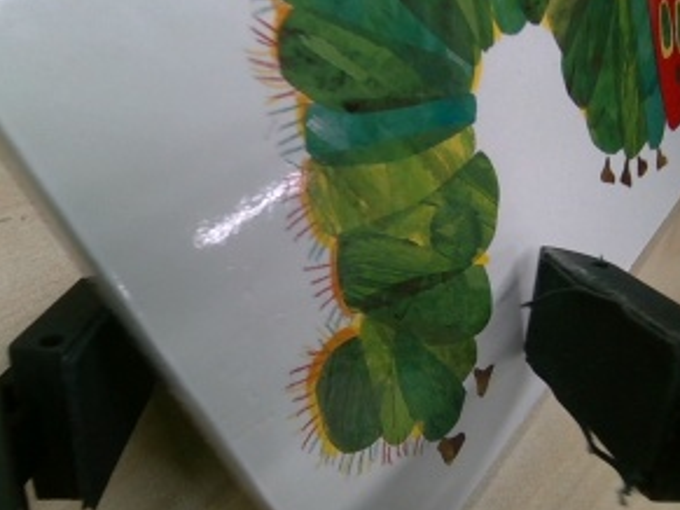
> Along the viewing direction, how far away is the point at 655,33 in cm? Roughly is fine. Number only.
16
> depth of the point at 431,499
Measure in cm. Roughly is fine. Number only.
9
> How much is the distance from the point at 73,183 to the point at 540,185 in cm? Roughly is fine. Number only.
9
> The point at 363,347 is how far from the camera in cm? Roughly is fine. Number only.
8
